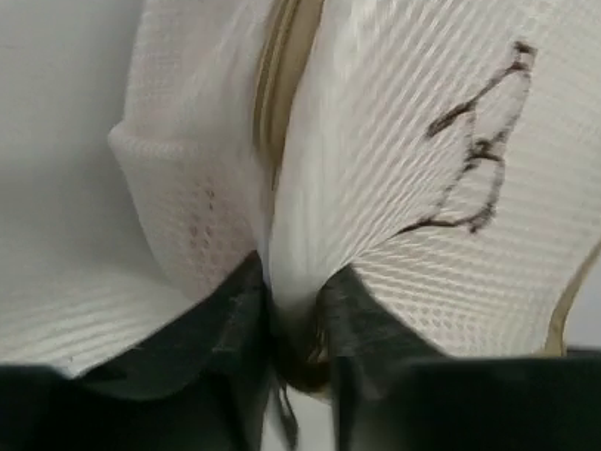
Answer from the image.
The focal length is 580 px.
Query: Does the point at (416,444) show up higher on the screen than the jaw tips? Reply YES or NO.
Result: NO
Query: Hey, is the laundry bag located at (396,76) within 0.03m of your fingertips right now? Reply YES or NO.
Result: NO
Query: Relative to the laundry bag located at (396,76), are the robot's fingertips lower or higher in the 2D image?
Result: lower
